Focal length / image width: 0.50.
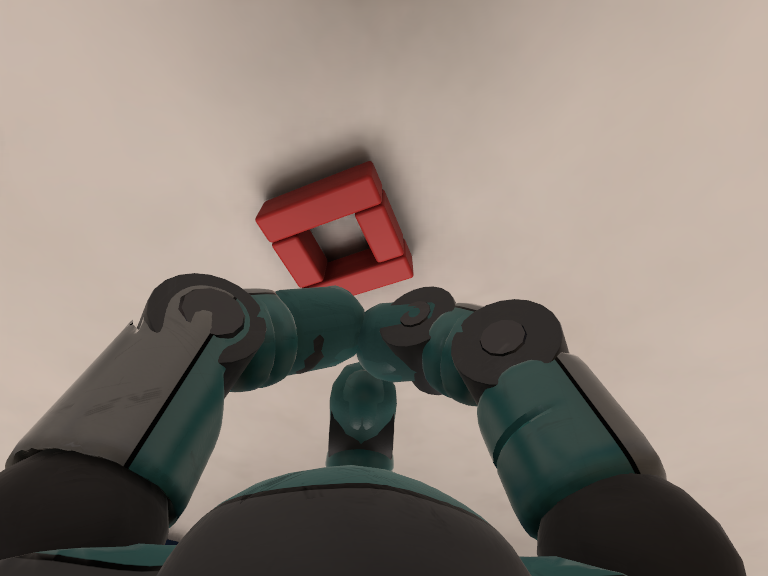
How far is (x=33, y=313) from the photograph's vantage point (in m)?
0.249

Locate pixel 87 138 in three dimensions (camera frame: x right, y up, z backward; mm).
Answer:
(-137, 69, -182)

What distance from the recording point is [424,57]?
0.161 meters

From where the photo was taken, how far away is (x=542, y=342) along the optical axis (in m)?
0.076

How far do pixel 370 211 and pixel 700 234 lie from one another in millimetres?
178

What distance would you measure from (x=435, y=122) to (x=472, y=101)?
0.018m

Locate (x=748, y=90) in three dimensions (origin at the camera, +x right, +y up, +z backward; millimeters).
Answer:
(155, 84, -168)

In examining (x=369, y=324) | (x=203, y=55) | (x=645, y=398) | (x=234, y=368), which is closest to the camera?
(x=234, y=368)

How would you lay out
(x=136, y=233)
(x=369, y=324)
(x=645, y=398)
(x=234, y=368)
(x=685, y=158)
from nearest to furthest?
(x=234, y=368), (x=369, y=324), (x=685, y=158), (x=136, y=233), (x=645, y=398)

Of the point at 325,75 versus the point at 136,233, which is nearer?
the point at 325,75

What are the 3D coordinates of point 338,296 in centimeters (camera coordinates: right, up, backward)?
(-1.2, -0.2, -10.7)

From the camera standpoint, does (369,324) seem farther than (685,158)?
No

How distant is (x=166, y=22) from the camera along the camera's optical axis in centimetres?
15.5

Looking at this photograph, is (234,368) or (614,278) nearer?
(234,368)

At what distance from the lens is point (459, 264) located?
22.4cm

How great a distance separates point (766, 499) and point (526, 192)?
0.450 m

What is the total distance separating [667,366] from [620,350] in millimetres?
41

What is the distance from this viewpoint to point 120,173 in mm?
193

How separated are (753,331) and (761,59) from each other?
0.571ft

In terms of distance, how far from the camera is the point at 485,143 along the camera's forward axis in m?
0.182

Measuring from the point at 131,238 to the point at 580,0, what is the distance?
0.237 meters

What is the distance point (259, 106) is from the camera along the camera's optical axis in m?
0.173

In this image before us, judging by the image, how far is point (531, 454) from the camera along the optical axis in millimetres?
62
